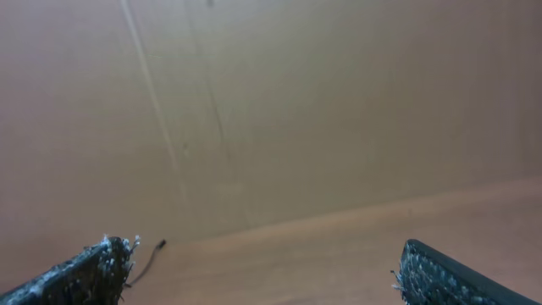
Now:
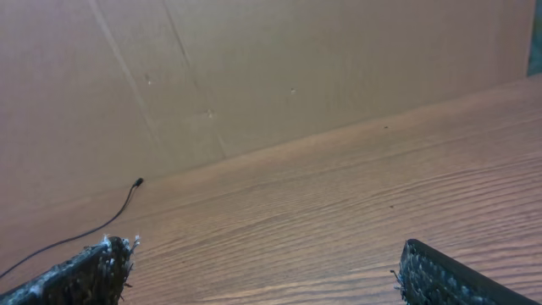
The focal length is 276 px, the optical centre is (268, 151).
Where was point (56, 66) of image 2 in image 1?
[108, 132]
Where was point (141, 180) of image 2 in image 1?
[164, 241]
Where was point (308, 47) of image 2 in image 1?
[334, 130]
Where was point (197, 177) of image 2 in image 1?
[220, 244]
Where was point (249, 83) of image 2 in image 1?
[277, 158]
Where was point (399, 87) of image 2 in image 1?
[421, 170]
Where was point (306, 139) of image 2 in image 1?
[329, 214]
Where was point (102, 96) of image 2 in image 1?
[143, 160]
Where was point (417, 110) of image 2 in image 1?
[440, 194]
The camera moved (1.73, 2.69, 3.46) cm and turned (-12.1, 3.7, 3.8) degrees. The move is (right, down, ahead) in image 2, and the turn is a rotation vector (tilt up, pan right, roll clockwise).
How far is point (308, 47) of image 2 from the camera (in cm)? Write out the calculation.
Same point in image 1: (334, 130)
Lens distortion: small
Corrected for the turn = (334, 130) rotated by (12.1, -3.7, -3.8) degrees = (314, 66)
Disparity in y = 66 − 47 = 19 px
Pixels from centre = 66 − 151 = -85 px
Depth = (focal length × move down − pixels from centre × move ahead) ÷ disparity = (276 × 2.69 − (-85) × 3.46) ÷ 19 = (742.44 − (-294.1)) ÷ 19 = 1036.54 ÷ 19 = 54.6 cm
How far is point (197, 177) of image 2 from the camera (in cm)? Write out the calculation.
Same point in image 1: (220, 244)
Lens distortion: small
Corrected for the turn = (220, 244) rotated by (12.1, -3.7, -3.8) degrees = (208, 187)
Disparity in x = 208 − 197 = 11 px
Pixels from centre = 208 − 268 = -60 px
Depth = (focal length × move right − pixels from centre × move ahead) ÷ disparity = (276 × 1.73 − (-60) × 3.46) ÷ 11 = (477.48 − (-207.6)) ÷ 11 = 685.08 ÷ 11 = 62.3 cm
